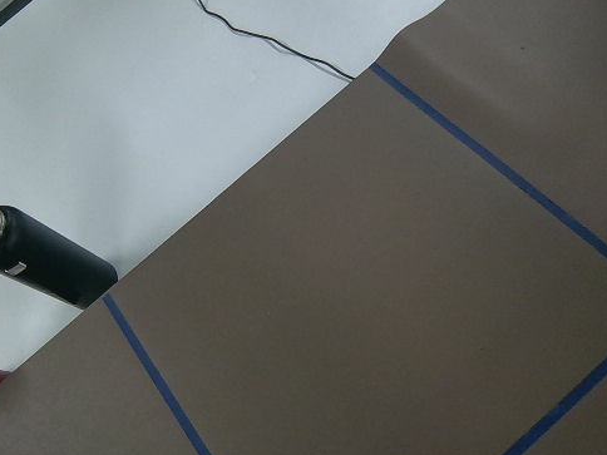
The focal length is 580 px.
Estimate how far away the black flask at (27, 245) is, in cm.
63.8
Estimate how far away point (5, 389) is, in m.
0.641
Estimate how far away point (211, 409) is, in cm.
57.1
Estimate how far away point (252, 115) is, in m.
0.831
